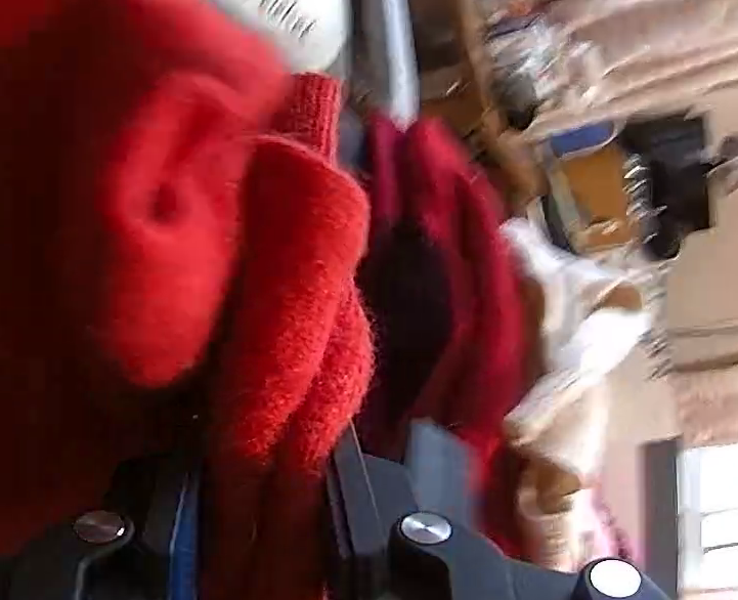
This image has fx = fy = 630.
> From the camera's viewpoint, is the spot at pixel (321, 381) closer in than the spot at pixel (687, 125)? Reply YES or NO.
YES
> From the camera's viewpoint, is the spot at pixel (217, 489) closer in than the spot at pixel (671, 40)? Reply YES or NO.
YES
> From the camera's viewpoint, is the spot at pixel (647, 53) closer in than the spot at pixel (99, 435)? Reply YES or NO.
NO
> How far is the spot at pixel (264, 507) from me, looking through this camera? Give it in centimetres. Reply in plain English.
The spot at pixel (264, 507) sits 10.1 cm from the camera.
